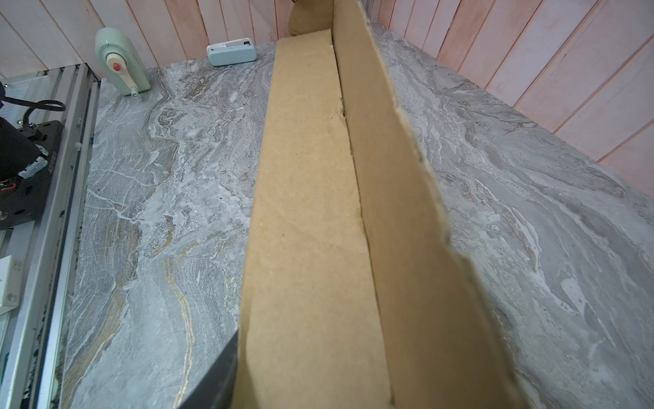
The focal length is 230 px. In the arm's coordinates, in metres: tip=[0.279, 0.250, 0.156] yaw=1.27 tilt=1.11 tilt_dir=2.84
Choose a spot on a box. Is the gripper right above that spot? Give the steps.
Box: at (369, 327)
Where the gripper would land: (308, 360)
Error right in the image ≈ 0.017 m
Error up in the image ≈ -0.004 m
Image right, in the arm's axes = (cos(yaw), sin(yaw)) = (cos(1.27), sin(1.27)) = (0.296, 0.955)
Image up, in the arm's axes = (-sin(yaw), cos(yaw)) = (-0.955, 0.296)
Move = error right * image right + error up * image up = 0.017 * (0.296, 0.955) + (-0.004) * (-0.955, 0.296) = (0.009, 0.015) m
Goal = tip + move = (0.279, 0.250) + (0.009, 0.015) = (0.288, 0.265) m
Length of the move = sqrt(0.009^2 + 0.015^2) = 0.017 m
Lined up (within 0.02 m)? 0.017 < 0.02, so yes
